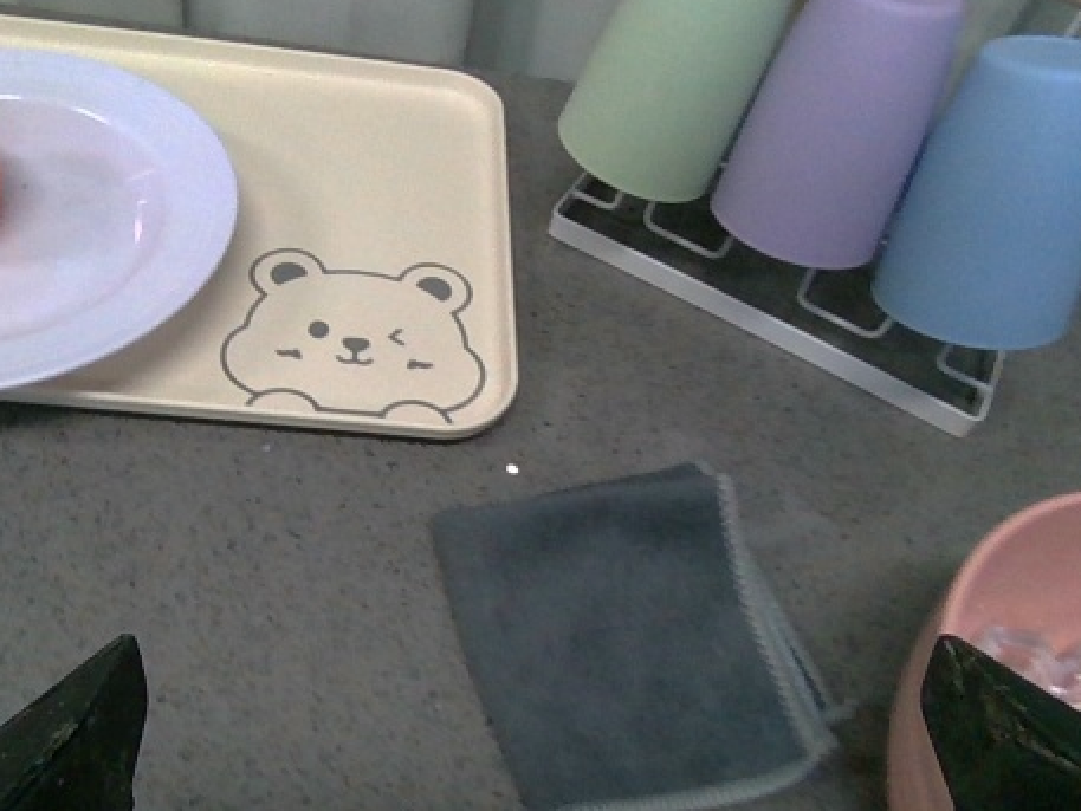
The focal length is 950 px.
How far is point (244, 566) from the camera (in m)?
0.350
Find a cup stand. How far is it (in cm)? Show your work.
Position in the image: (821, 318)
Edge pixels: (573, 185), (993, 392)
Size in pixels = √((993 - 573)² + (392 - 185)²) = 468 px
Physical size ≈ 23.2 cm
Distance = focal length · physical size / size in pixels = 950 · 23.2 / 468 = 47.1 cm
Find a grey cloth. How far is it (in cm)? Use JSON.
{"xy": [642, 672], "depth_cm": 33.6}
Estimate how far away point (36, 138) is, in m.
0.477
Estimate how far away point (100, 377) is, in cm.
39.4
